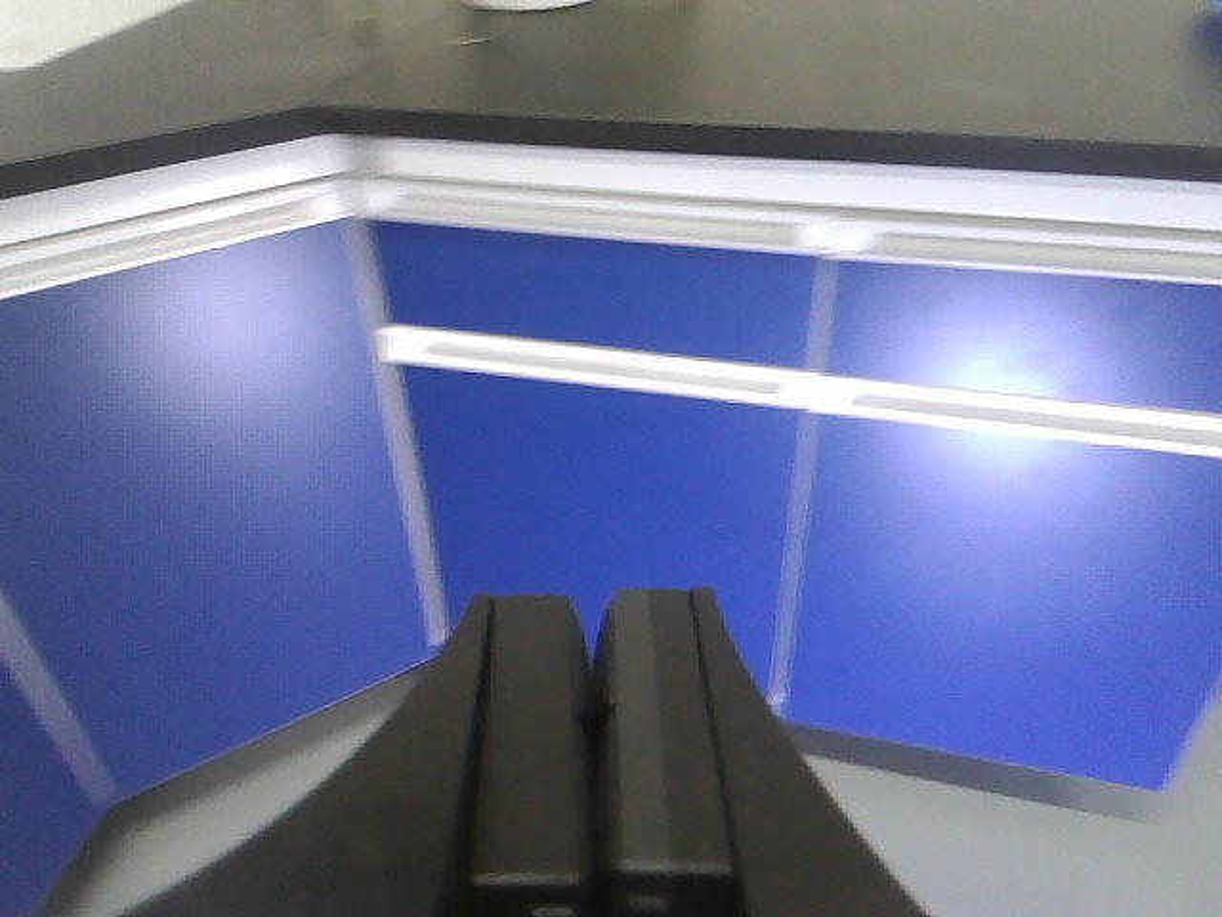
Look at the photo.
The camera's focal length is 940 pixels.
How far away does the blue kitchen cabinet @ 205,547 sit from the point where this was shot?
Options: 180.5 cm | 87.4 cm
87.4 cm
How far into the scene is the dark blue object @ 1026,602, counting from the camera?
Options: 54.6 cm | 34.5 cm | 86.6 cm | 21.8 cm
86.6 cm
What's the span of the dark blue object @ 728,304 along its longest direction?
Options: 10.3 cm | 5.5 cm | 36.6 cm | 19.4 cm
36.6 cm
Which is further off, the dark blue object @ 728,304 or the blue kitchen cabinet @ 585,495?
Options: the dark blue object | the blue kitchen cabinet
the blue kitchen cabinet
